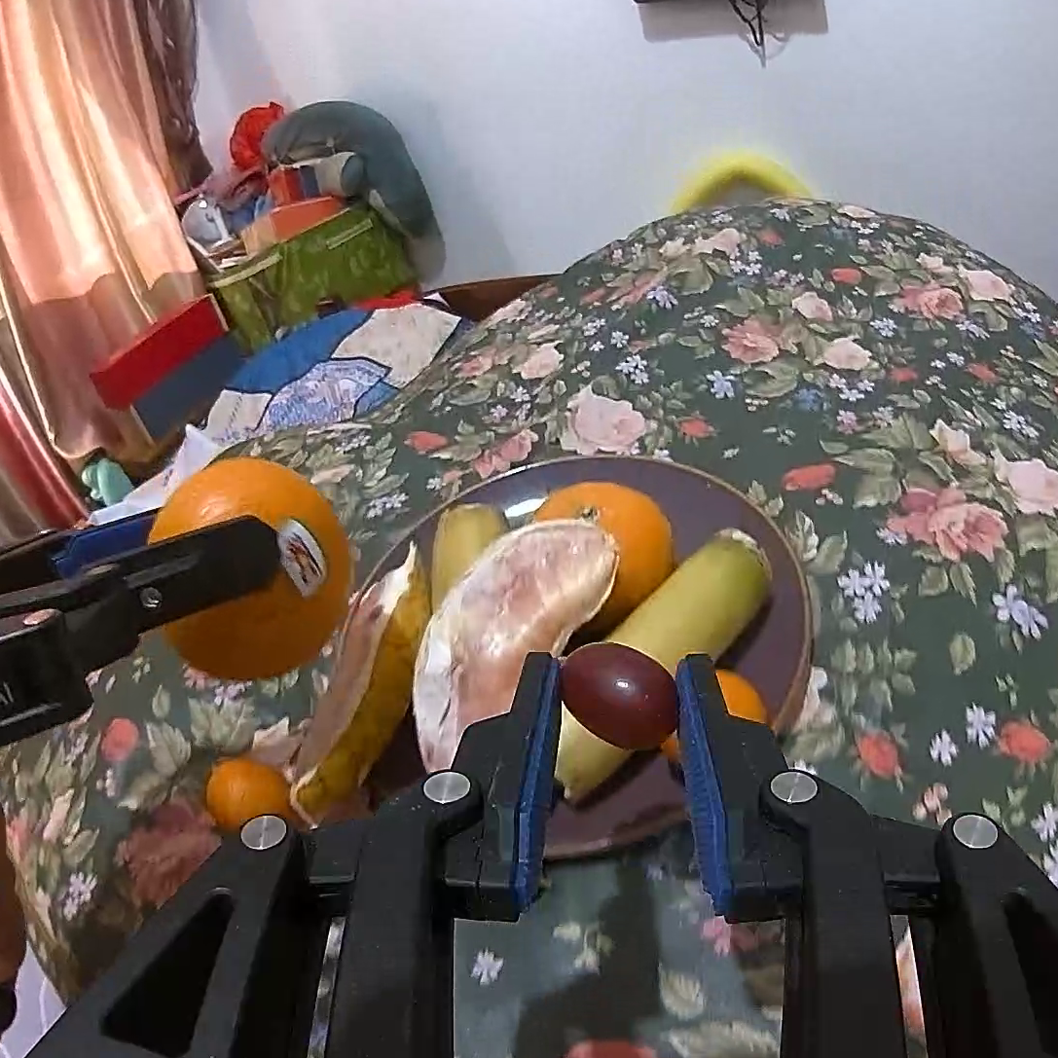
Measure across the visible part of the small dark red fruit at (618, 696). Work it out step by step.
True size ≈ 1.9 cm
Endpoints: (598, 736), (640, 653)
Apparent size = sqrt((640 - 598)^2 + (736 - 653)^2) = 93 px
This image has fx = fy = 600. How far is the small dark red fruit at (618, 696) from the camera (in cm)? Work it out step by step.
Depth = focal length * true size / apparent size = 600 * 1.9 / 93 = 12.3 cm
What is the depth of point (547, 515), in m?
0.236
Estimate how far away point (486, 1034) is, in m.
0.129
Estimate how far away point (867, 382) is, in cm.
36.5
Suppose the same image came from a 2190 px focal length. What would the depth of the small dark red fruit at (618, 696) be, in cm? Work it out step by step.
Depth = focal length * true size / apparent size = 2190 * 1.9 / 93 = 44.7 cm
